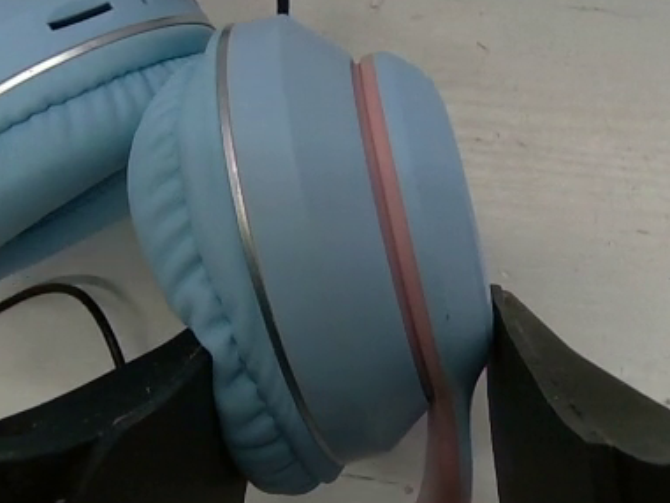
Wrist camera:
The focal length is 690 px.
how far away is pixel (396, 382) from the camera in this shot
I need it in mm. 110
With pixel (521, 472) as zero, what's the depth of pixel (122, 150) in mm? 30
Would you say pixel (572, 104) sits under 300 millimeters away from the camera? True or false? True
